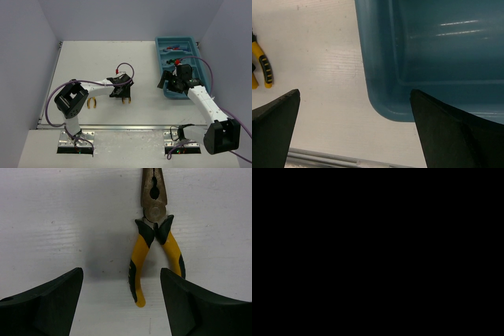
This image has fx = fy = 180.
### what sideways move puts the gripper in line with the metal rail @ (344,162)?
0.019 m to the left.

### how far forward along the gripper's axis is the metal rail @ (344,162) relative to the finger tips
0.011 m.

